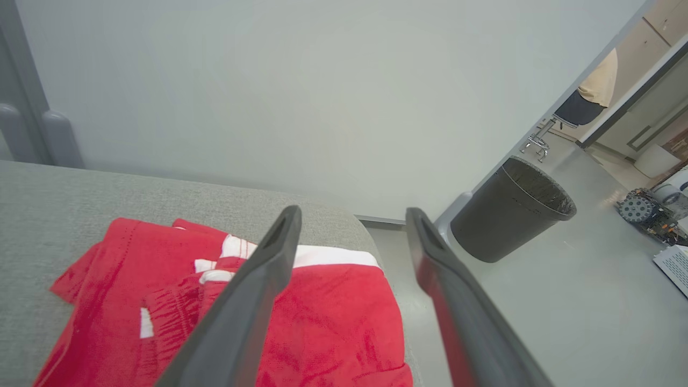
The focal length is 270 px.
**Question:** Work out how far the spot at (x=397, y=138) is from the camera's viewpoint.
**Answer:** approximately 63.4 centimeters

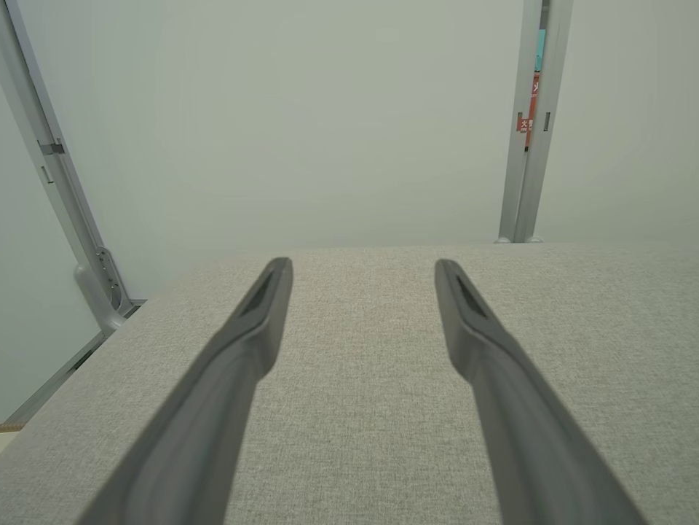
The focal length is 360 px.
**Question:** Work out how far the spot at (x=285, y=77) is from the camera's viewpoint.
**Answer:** approximately 66.9 centimeters

